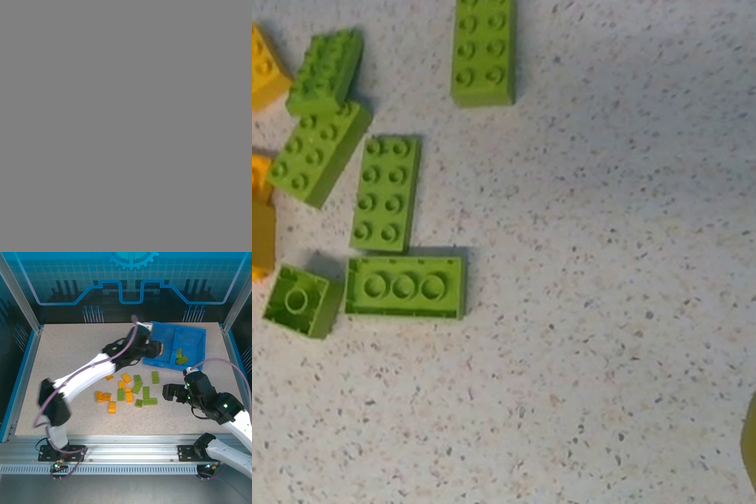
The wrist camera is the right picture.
Query: Which way should the end effector shift to line up with the long green brick at x=483, y=47, left or right?
Result: right
Query: Give the along-axis distance from the fingertip plane to the long green brick at x=483, y=47. (Unit: mm) Roughly is fine.
Result: 261 millimetres
